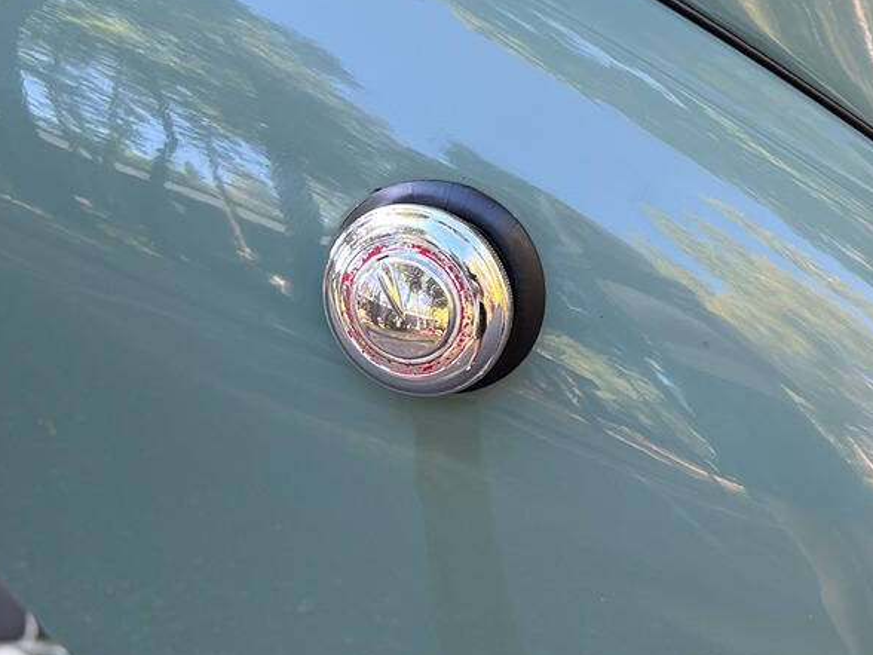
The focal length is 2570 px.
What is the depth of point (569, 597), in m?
1.040
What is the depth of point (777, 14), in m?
1.064
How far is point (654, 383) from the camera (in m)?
1.008
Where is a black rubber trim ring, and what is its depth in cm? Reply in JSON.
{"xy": [499, 241], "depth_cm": 98.7}
